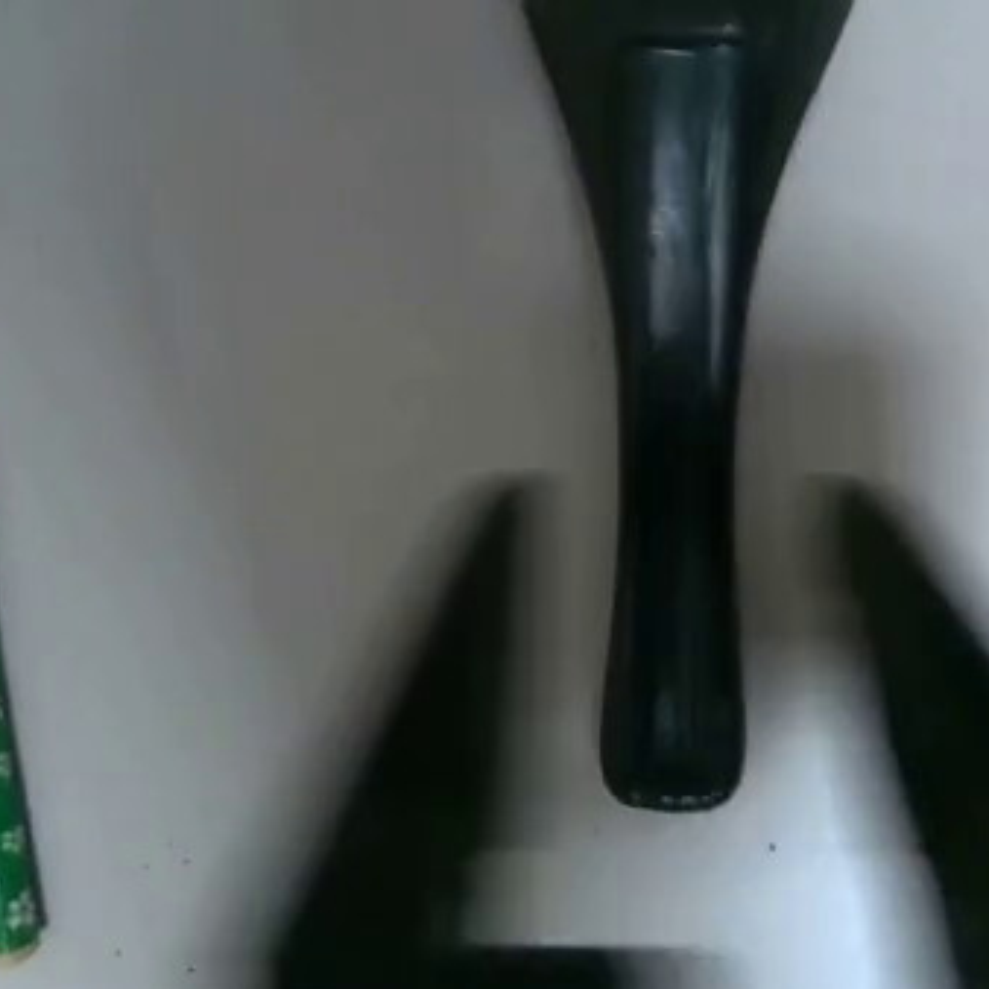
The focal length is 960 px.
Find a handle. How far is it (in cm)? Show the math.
Position in the image: (671, 674)
Endpoints: (621, 425), (732, 425)
Span in the image = 732 - 621 = 111 px
Real span: about 1.6 cm
Distance from the camera = focal length * real span / span in the image = 960 * 1.6 / 111 = 13.8 cm
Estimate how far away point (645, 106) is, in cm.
12.3
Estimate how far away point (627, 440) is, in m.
0.137
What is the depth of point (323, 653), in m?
0.155
